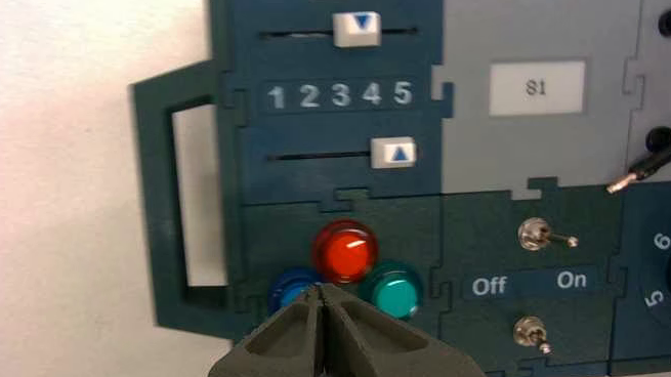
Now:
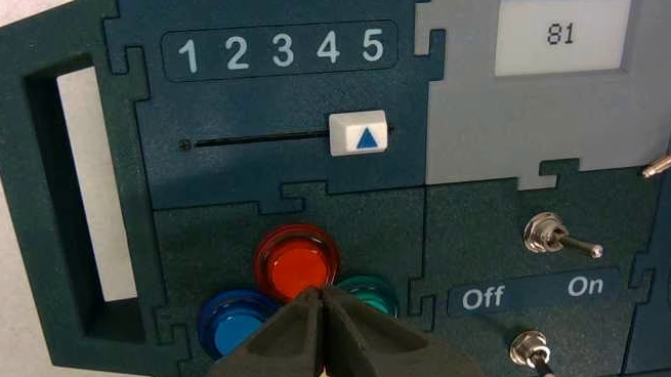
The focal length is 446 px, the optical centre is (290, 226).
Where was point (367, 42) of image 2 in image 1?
[398, 90]
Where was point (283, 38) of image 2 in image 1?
[340, 86]
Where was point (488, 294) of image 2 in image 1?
[493, 283]
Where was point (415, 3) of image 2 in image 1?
[431, 65]
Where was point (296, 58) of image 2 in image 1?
[349, 100]
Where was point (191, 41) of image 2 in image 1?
[277, 87]
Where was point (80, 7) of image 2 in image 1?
[208, 64]
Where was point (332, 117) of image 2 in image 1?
[373, 140]
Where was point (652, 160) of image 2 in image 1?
[613, 179]
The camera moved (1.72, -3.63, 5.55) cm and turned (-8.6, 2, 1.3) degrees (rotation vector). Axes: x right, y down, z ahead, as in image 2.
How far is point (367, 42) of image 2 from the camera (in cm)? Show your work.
In image 1: (398, 90)
Lens distortion: small
With the camera's turn undone = (398, 90) rotated by (8.6, -2, -1.3) degrees = (384, 12)
Parallax in y = 12 − 42 = -30 px
Pixels from centre = 12 − 226 = -214 px
Depth = (focal length × move down − pixels from centre × move ahead) / parallax = (446 × (-3.63) − (-214) × 5.55) / (-30) = (-1618.98 − (-1187.7)) / (-30) = -431.28 / (-30) = 14.4 cm
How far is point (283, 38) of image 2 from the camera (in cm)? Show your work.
In image 1: (340, 86)
Lens distortion: small
With the camera's turn undone = (340, 86) rotated by (8.6, -2, -1.3) degrees = (323, 8)
Parallax in x = 323 − 283 = 40 px
Pixels from centre = 323 − 290 = 33 px
Depth = (focal length × move right − pixels from centre × move ahead) / parallax = (446 × 1.72 − 33 × 5.55) / 40 = (767.12 − 183.15) / 40 = 583.97 / 40 = 14.6 cm
